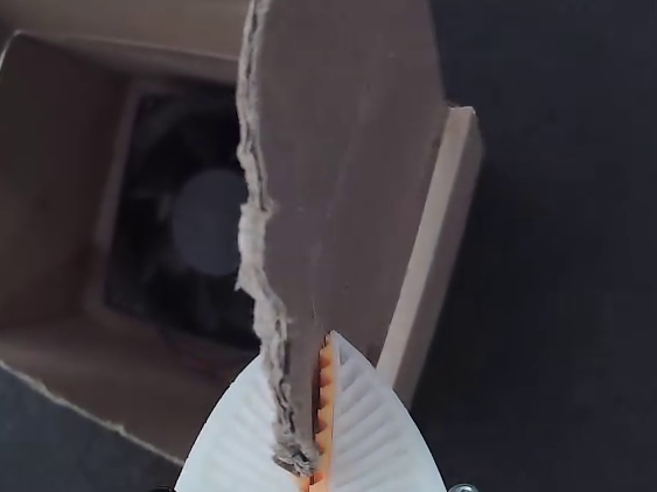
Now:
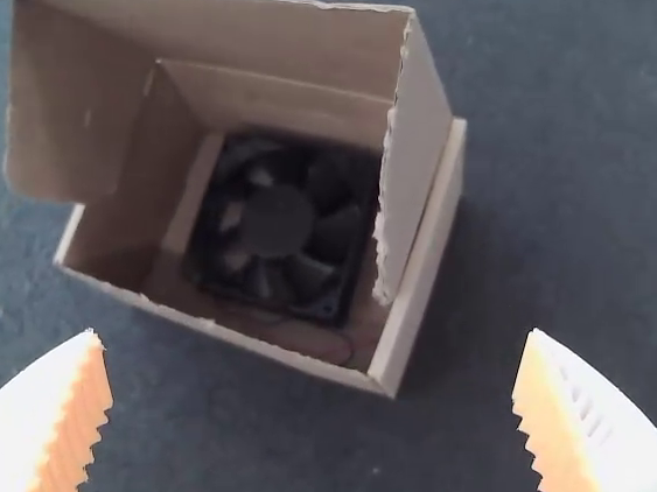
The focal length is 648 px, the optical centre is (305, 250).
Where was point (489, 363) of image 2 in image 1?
[533, 405]
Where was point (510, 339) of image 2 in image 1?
[562, 373]
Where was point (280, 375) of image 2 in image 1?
hidden
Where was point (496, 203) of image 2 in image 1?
[539, 173]
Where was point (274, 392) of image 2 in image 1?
hidden
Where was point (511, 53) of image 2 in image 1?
out of view
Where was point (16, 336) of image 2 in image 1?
out of view
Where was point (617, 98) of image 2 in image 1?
out of view
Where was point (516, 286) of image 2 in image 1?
[570, 297]
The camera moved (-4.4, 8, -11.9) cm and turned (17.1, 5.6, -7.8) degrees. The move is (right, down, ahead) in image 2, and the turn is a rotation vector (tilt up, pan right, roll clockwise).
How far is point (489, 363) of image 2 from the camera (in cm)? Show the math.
In image 1: (533, 405)
Lens distortion: too large to triangulate
Depth ≈ 33.4 cm
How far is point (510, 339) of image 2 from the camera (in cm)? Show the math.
In image 1: (562, 373)
Lens distortion: too large to triangulate
Depth ≈ 33.5 cm
